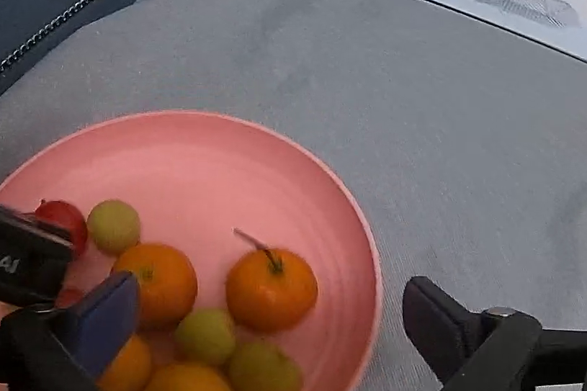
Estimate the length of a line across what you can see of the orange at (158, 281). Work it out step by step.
Real size ≈ 3.7 cm
Edge pixels: (140, 244), (178, 321)
Apparent size = √((178 - 140)² + (321 - 244)²) = 86 px
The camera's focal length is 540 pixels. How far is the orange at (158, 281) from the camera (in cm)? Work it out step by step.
Distance = focal length · real size / apparent size = 540 · 3.7 / 86 = 23.2 cm
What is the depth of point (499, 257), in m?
0.259
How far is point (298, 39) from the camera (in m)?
0.377
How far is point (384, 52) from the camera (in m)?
0.371
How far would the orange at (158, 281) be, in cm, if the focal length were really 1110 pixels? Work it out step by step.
Distance = focal length · real size / apparent size = 1110 · 3.7 / 86 = 47.8 cm
